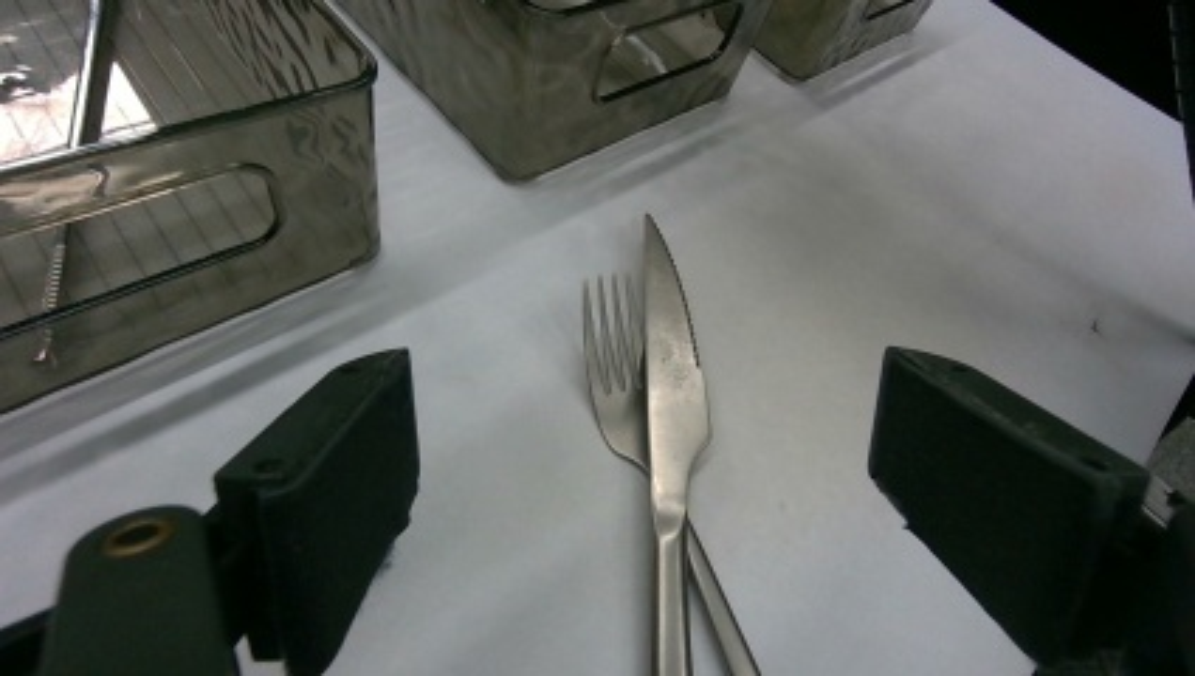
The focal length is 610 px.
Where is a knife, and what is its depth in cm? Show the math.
Pixel: (677, 407)
Endpoints: (650, 445), (707, 443)
Apparent size = √((707 − 650)² + (445 − 443)²) = 57 px
Real size ≈ 1.9 cm
Distance from the camera = focal length × real size / apparent size = 610 × 1.9 / 57 = 20.3 cm
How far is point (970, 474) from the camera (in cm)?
7.9
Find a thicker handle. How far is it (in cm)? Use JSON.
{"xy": [669, 556], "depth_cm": 18.2}
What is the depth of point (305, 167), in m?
0.165
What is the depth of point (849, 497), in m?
0.213
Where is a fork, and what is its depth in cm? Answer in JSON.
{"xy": [613, 345], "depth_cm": 22.2}
